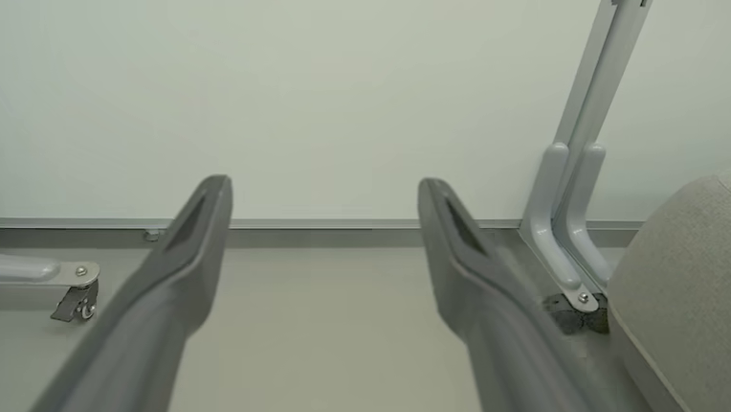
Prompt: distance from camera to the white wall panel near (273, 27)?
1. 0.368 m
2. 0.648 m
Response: 2.

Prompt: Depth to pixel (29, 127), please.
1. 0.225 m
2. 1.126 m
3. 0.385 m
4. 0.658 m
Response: 4.

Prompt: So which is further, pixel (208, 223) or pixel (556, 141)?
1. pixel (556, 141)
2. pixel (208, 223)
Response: 1.

